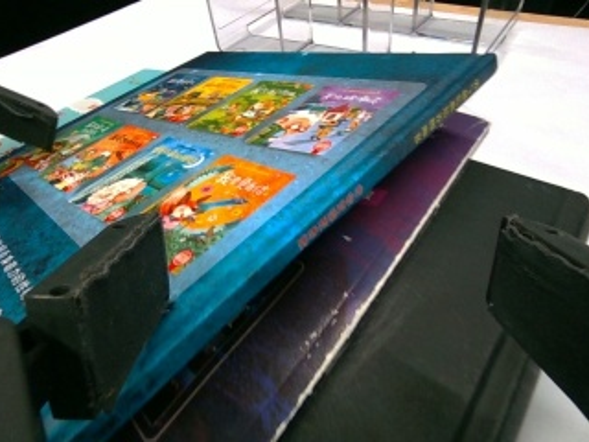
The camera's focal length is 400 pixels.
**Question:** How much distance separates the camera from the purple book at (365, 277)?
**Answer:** About 5.3 in.

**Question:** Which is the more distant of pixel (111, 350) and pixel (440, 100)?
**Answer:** Pixel (440, 100).

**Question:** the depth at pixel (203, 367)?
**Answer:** About 4.7 in.

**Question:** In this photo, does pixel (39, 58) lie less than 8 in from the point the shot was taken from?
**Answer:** No.

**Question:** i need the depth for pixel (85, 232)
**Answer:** About 5.4 in.

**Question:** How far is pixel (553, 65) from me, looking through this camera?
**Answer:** About 12.4 in.

